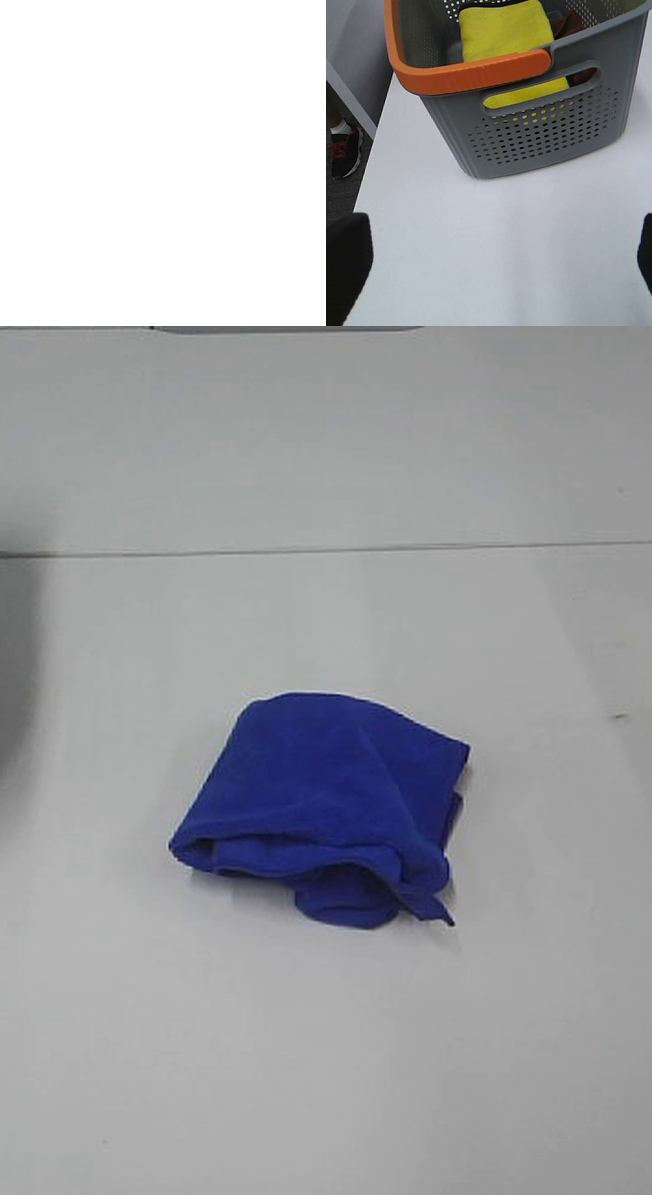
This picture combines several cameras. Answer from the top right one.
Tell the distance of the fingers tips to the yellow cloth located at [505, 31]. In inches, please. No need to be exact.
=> 17
